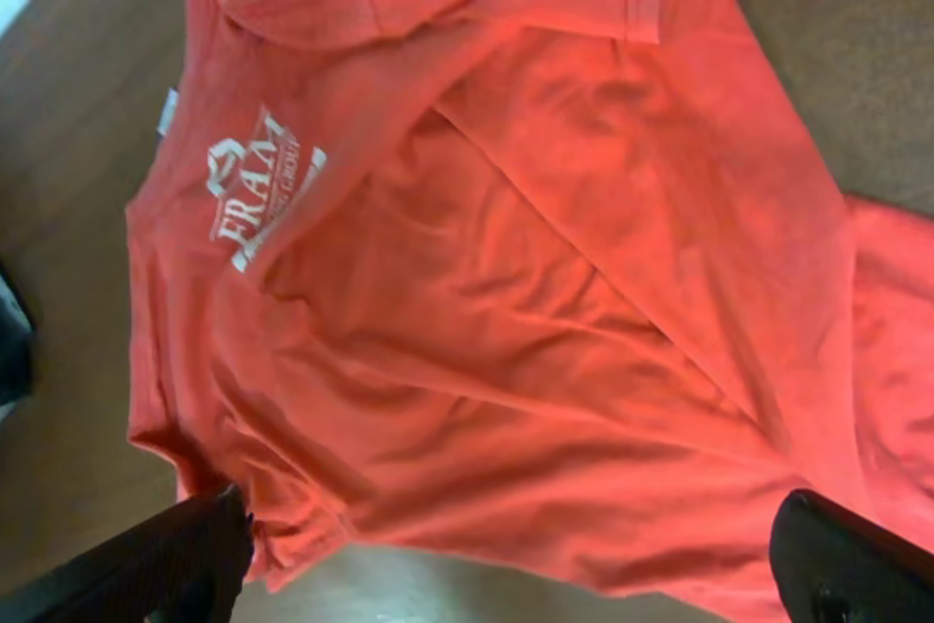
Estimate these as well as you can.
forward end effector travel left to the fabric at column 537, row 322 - 0.21 meters
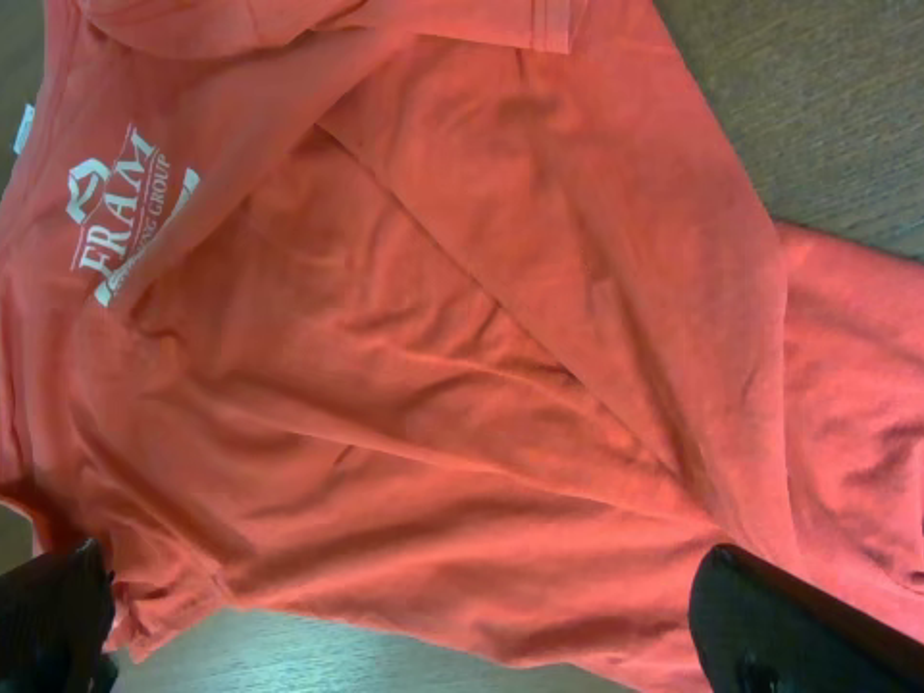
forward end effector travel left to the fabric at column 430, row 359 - 0.21 meters
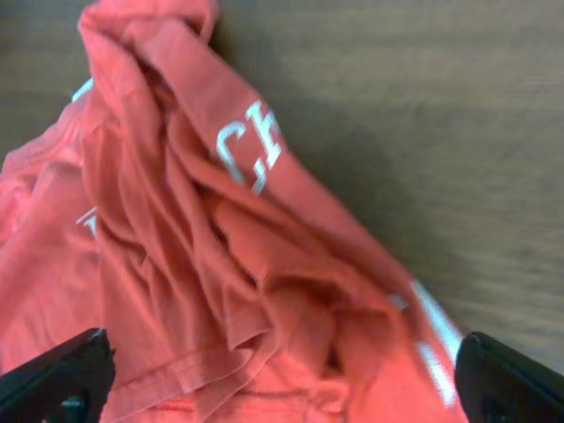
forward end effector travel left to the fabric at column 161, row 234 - 0.10 meters
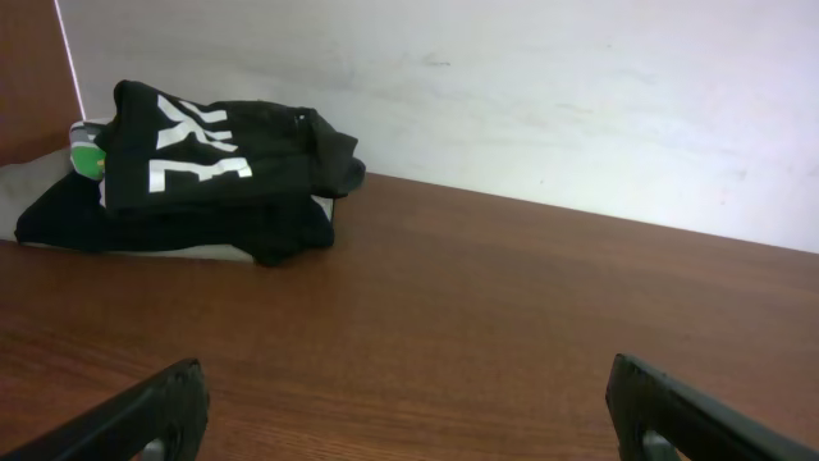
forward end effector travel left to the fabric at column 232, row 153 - 0.33 meters
